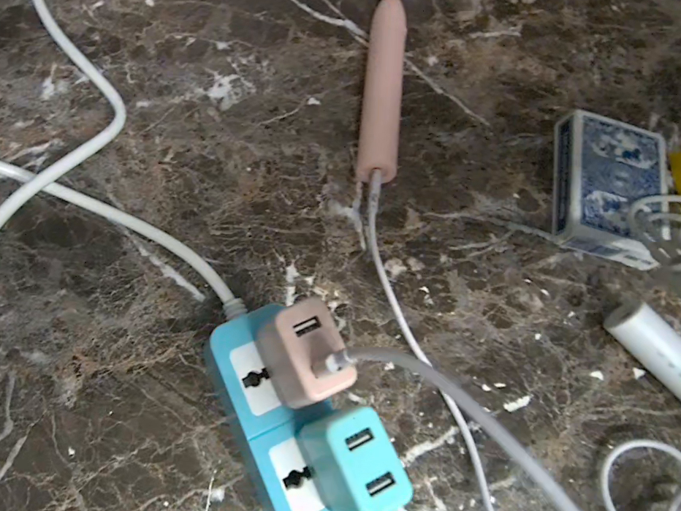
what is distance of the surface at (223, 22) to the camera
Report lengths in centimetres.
35.6
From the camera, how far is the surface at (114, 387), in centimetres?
24.7
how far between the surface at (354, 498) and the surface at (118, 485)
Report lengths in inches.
4.9
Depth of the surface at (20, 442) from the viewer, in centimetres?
22.0
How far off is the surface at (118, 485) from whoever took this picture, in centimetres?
23.2
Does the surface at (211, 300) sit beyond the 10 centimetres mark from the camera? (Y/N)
Y.
